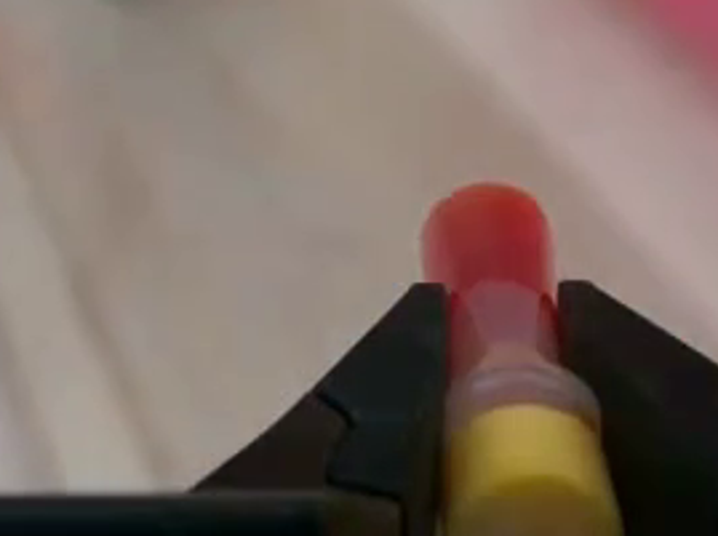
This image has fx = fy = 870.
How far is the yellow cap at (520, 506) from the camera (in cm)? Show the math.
Physical size ≈ 1.5 cm
Endpoints: (447, 506), (617, 506)
Apparent size = 617 - 447 = 170 px
Distance = focal length · physical size / apparent size = 870 · 1.5 / 170 = 7.7 cm
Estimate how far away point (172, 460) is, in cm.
33.0
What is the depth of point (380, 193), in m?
0.325
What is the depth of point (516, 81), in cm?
31.5
